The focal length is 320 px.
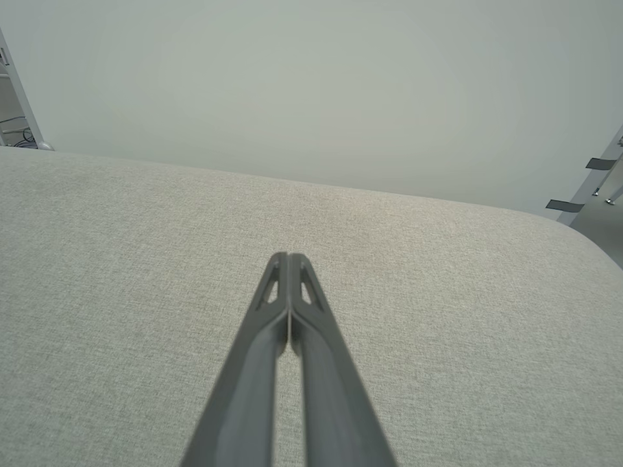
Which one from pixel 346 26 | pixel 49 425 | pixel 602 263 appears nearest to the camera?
pixel 49 425

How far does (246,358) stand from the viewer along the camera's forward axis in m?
0.066

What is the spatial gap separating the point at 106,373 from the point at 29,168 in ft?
1.181

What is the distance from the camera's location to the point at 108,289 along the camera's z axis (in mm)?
249

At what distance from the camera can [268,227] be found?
34.4 cm

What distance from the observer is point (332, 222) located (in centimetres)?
37.1

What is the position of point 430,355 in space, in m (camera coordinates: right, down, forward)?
(0.089, 0.092, 0.250)

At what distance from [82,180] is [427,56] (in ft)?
1.786

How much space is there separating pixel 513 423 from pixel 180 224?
32.5 centimetres

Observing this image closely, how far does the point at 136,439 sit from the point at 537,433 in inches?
10.11

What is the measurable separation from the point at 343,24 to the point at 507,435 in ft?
1.809

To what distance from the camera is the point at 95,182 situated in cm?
37.8

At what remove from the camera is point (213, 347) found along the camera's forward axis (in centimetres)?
22.5

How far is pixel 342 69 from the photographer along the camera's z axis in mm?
545

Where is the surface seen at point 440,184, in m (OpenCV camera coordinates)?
(0.255, -0.097, 0.659)

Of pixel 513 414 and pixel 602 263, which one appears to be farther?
pixel 602 263

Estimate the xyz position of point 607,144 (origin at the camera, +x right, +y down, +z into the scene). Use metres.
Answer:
(0.509, -0.154, 0.579)

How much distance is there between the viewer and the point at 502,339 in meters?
0.274

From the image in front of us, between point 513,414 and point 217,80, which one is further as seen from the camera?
point 217,80

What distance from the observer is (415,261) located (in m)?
0.334

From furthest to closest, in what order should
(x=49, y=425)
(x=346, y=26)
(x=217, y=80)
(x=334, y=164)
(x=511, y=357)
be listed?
1. (x=334, y=164)
2. (x=217, y=80)
3. (x=346, y=26)
4. (x=511, y=357)
5. (x=49, y=425)

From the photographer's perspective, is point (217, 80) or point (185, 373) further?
point (217, 80)

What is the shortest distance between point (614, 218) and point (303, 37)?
144.6 cm
